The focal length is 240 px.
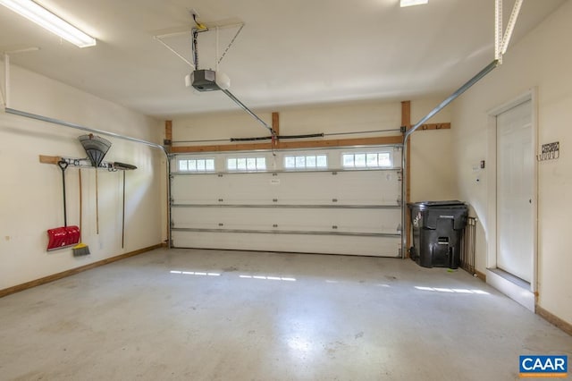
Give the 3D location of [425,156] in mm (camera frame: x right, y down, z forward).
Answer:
(2535, -624, 4348)

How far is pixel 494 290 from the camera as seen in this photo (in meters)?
2.92

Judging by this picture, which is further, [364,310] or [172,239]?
[172,239]

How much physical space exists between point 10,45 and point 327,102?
4.10 meters

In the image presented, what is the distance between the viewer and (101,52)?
2.70 meters

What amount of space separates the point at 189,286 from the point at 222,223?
205 cm

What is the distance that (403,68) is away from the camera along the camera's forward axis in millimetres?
3127

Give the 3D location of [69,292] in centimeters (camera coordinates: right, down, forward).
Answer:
(-267, 126, 295)

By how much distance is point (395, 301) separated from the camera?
265cm

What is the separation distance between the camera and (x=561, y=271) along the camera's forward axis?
2078 millimetres

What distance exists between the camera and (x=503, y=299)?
2.68m

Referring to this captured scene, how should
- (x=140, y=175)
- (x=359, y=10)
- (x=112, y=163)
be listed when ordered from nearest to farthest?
(x=359, y=10) → (x=112, y=163) → (x=140, y=175)

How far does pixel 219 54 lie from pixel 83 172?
2908 millimetres

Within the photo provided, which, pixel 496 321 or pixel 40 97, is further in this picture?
pixel 40 97

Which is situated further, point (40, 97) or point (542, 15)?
point (40, 97)

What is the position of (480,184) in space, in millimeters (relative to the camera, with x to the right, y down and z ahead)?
(2699, -81, 3330)

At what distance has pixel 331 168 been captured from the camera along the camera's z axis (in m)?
4.66

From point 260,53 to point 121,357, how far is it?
313 centimetres

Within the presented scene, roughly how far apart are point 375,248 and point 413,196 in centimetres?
117

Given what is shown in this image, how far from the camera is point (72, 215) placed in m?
3.60

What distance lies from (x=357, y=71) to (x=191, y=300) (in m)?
3.53

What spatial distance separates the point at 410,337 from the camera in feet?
6.58

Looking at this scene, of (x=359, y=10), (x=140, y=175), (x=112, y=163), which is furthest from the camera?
(x=140, y=175)
